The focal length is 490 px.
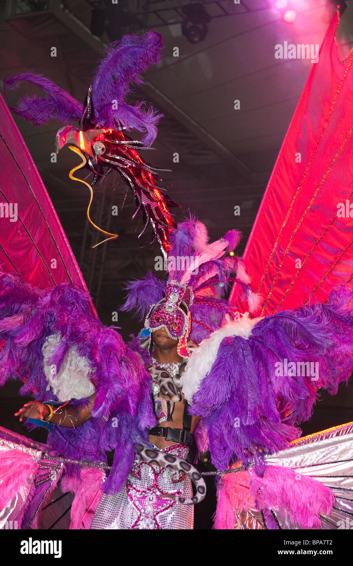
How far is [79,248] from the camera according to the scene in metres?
5.27

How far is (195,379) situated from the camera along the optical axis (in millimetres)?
1739

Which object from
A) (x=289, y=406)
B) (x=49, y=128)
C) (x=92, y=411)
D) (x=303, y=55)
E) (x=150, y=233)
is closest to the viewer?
(x=92, y=411)

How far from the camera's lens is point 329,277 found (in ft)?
6.47

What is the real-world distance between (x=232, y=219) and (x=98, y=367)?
138 inches

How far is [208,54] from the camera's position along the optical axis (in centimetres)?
378

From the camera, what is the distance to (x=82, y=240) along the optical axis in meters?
5.55

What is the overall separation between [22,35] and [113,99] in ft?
7.72

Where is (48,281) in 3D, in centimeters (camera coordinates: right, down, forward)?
(-59, 0, 223)

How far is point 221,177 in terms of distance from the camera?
15.5 feet

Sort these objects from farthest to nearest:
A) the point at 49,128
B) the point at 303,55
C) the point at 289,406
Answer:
the point at 49,128 > the point at 303,55 > the point at 289,406

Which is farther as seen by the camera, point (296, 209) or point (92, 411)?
point (296, 209)

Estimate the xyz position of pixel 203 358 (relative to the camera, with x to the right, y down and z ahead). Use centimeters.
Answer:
(10, 27, 173)

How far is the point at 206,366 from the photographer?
172 centimetres

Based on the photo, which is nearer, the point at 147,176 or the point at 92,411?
the point at 92,411

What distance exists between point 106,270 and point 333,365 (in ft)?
13.3

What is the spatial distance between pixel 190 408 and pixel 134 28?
299cm

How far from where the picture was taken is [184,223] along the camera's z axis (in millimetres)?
1939

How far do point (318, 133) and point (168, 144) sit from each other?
8.63ft

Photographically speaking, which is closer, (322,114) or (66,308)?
(66,308)

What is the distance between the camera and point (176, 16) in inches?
138

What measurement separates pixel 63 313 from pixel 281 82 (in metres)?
2.98

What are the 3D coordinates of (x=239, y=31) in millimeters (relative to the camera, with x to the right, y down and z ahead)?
(462, -1844, 3562)
